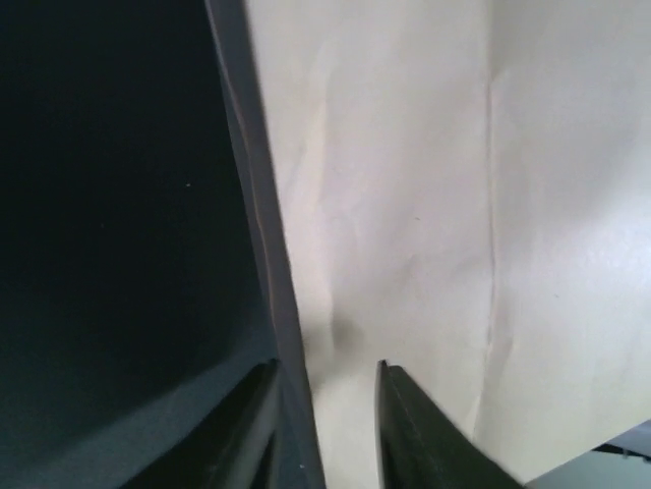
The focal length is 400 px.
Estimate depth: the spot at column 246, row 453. Roughly 6.6 cm.
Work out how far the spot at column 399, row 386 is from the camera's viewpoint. 7.7 cm.
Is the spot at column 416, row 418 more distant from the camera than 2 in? Yes.
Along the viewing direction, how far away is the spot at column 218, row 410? Roughly 6.7 cm from the viewpoint.
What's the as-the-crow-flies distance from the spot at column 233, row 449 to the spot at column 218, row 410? Around 1.0 cm, point to point.
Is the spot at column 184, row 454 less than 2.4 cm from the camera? No.
